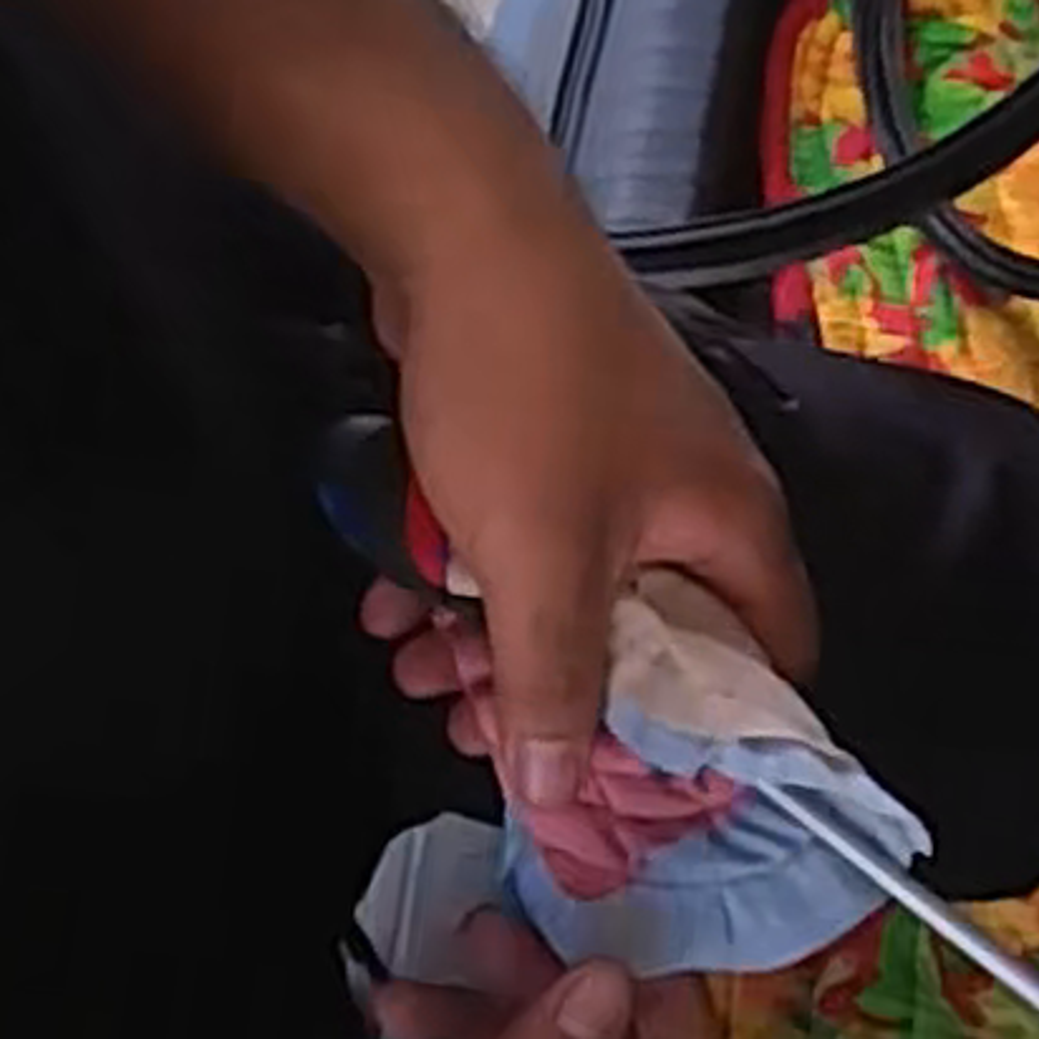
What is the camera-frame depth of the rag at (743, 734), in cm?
38.8
